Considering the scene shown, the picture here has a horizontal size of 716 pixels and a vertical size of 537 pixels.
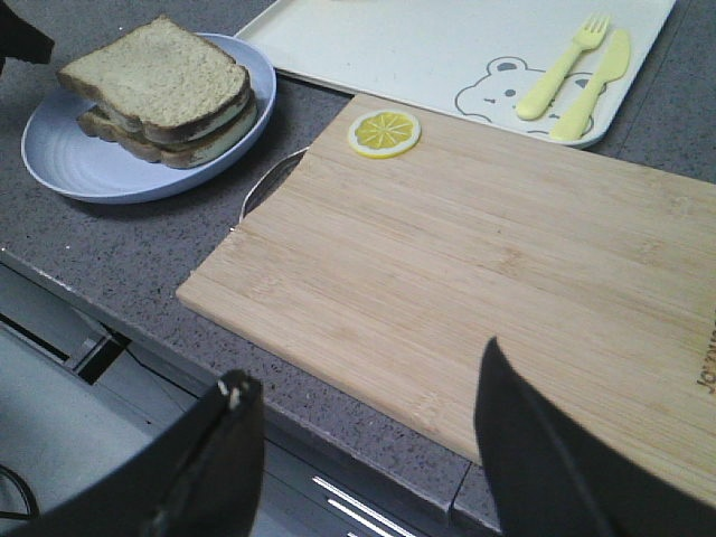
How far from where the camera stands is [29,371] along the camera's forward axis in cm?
141.6

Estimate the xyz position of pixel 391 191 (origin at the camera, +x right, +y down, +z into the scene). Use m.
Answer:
(0.027, -0.047, 0.402)

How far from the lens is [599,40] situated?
19.50 inches

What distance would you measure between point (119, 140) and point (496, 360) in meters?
0.46

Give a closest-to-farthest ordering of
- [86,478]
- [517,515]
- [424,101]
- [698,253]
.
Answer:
[517,515]
[698,253]
[424,101]
[86,478]

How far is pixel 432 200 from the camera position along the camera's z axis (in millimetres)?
391

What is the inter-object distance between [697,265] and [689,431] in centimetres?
10.6

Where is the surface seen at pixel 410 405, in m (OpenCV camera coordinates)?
(0.030, 0.082, 0.301)

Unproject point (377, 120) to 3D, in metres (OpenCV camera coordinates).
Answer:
(0.019, -0.110, 0.449)

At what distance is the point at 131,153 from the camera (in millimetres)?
486

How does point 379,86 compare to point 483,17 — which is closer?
point 379,86

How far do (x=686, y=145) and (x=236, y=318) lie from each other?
1.151ft

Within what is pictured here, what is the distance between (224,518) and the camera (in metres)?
0.09

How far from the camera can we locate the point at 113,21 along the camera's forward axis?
0.66 meters

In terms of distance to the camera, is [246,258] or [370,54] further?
[370,54]

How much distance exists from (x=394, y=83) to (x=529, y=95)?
12.2cm

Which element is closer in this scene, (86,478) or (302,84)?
(302,84)

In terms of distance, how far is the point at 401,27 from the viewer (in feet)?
1.85

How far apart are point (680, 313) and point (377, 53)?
0.36m

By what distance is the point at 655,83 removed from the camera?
1.520 ft

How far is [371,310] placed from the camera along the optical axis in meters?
0.34

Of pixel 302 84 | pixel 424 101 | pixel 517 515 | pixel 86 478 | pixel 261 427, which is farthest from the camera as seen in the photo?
pixel 86 478

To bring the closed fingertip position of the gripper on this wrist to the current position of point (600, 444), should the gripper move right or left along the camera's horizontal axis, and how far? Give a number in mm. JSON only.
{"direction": "right", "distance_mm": 33}

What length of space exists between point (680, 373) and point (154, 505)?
29.9 cm

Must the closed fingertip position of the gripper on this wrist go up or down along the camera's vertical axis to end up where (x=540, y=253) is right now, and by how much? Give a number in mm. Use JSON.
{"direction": "up", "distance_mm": 33}

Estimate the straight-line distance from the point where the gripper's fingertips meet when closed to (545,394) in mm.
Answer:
208

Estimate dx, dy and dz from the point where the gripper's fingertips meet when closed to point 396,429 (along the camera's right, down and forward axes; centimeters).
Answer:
(2.1, 6.5, 19.3)
